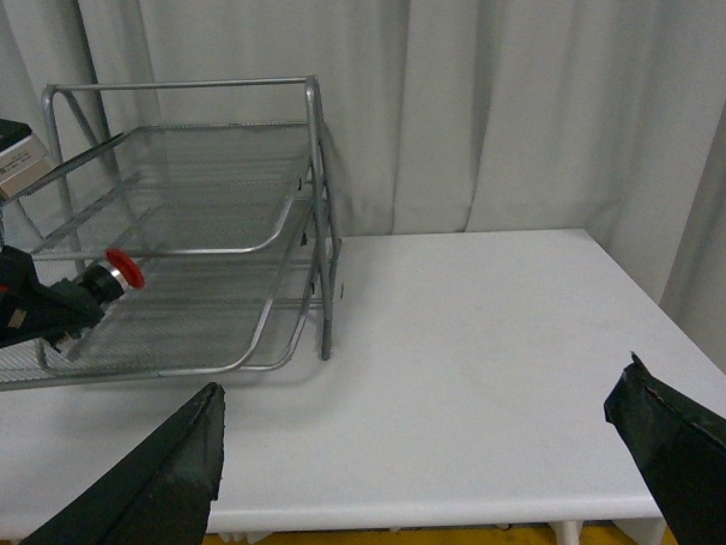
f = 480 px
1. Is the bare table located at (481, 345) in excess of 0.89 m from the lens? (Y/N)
N.
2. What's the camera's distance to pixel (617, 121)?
Approx. 0.653 m.
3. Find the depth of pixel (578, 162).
Approx. 0.686 m.
